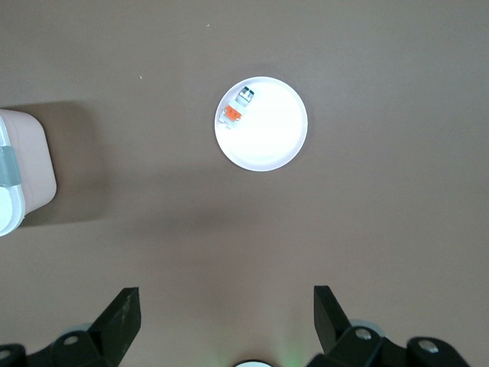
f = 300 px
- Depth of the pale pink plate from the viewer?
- 60.2 cm
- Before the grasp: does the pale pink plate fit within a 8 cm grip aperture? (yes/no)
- No
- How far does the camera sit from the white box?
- 52.1 cm
